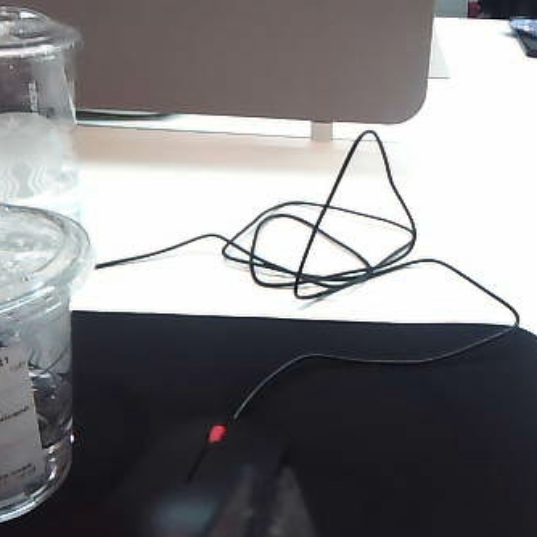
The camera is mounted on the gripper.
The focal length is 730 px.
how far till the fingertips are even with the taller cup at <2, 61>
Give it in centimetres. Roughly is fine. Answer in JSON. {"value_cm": 35}
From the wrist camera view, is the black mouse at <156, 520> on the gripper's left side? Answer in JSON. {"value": true}
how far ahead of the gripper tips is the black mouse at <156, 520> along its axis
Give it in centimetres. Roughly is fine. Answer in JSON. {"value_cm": 11}
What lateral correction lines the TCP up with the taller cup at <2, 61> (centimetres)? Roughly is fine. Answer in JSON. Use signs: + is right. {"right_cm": -20}
